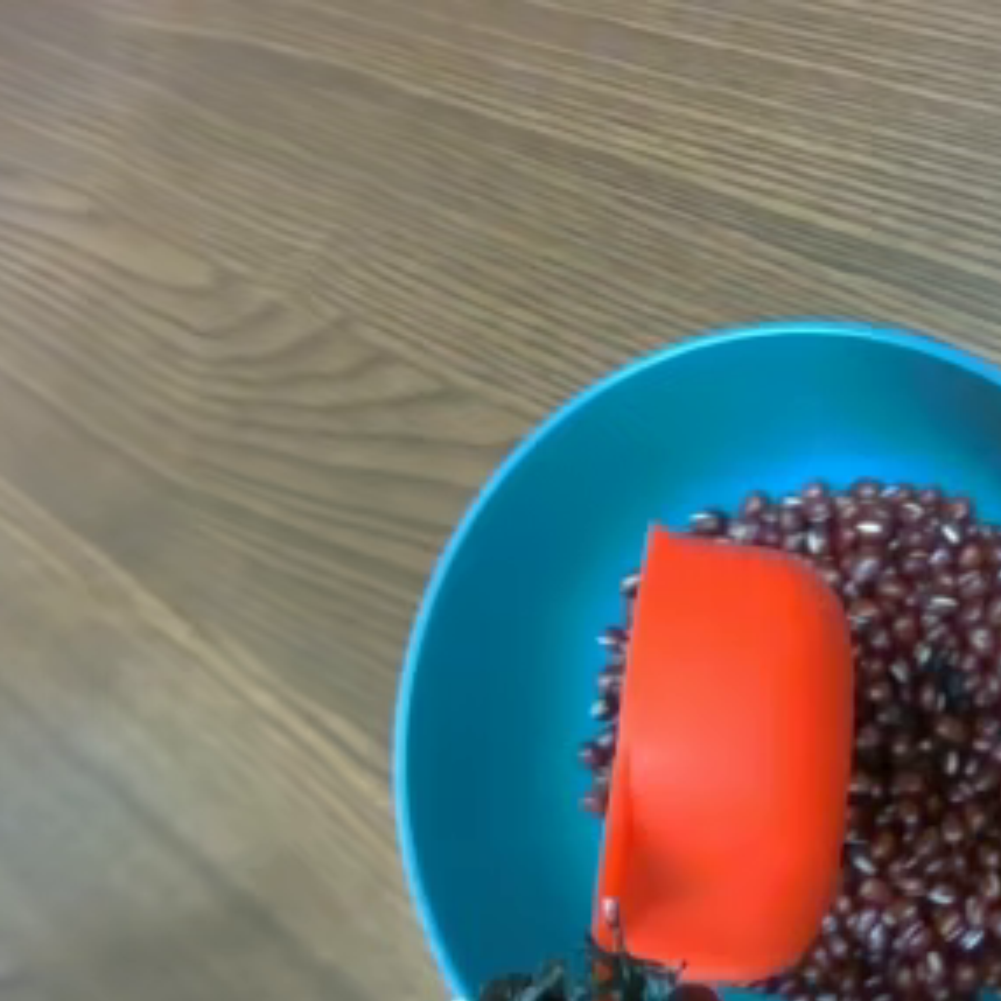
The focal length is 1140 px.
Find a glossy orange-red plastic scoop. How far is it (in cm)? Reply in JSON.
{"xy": [729, 785], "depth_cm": 14.1}
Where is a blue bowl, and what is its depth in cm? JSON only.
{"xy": [775, 404], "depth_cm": 24.5}
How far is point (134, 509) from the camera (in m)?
0.45
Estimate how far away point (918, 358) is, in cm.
21.1
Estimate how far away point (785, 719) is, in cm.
14.4
